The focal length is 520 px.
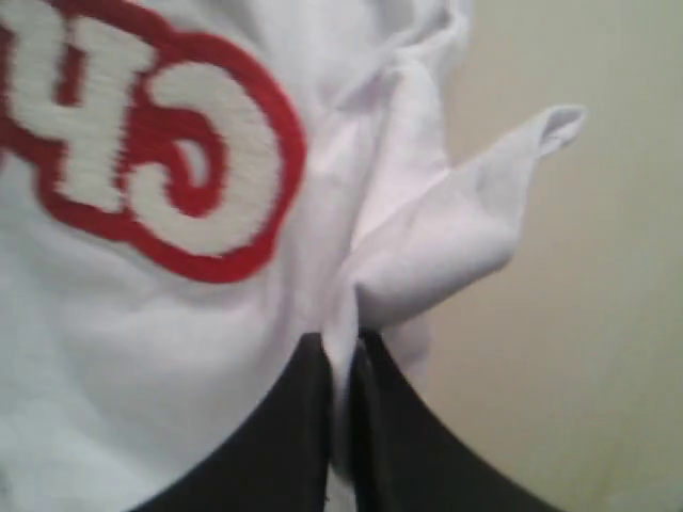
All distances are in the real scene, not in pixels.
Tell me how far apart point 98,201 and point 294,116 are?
0.079m

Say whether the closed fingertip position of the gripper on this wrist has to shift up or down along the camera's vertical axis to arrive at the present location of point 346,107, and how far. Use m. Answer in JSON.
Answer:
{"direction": "up", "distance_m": 0.077}

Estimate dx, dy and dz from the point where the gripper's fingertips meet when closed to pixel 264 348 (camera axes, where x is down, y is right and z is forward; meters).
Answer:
(0.012, -0.030, 0.077)

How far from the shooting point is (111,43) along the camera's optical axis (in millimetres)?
190

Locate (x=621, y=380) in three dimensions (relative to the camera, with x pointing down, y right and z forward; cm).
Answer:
(6.2, 11.9, 22.3)

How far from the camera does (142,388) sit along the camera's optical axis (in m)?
0.199

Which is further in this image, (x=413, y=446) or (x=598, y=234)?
(x=598, y=234)

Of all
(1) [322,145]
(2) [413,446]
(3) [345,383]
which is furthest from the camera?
(1) [322,145]

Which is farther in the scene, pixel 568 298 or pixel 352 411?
pixel 568 298

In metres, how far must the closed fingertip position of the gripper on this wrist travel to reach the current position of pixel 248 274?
0.087

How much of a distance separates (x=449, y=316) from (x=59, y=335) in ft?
0.508

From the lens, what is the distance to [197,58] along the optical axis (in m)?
0.188

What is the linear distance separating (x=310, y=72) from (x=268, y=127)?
2.5 centimetres

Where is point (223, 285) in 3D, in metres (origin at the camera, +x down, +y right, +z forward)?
(0.020, -0.044, 0.198)

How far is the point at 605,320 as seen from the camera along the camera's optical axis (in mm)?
220

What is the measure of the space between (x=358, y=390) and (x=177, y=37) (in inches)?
5.86

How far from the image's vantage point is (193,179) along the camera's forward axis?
194mm

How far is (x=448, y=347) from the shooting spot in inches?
8.90

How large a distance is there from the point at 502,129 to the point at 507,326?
82 millimetres

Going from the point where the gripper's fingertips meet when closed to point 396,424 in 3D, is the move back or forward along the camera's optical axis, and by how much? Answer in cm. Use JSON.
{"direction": "back", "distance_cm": 4.0}

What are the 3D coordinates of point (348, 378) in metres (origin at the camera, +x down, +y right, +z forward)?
(0.027, 0.002, 0.096)

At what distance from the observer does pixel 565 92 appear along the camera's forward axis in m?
0.206

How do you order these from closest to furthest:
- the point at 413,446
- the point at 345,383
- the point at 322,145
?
the point at 413,446 → the point at 345,383 → the point at 322,145

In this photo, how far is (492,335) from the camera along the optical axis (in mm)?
224

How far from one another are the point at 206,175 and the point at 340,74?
0.202ft

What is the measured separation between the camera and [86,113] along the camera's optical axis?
19.4cm
